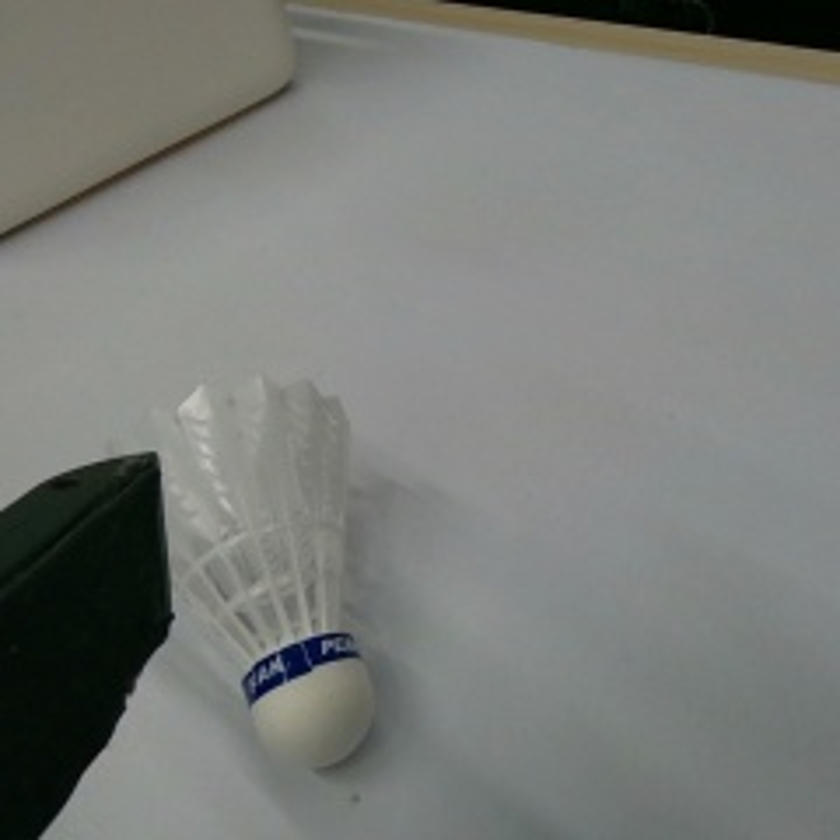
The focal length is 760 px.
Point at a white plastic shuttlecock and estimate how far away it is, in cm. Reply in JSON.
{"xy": [253, 442], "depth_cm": 16.9}
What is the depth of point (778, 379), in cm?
22.3
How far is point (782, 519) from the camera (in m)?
0.19
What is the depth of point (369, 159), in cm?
36.8
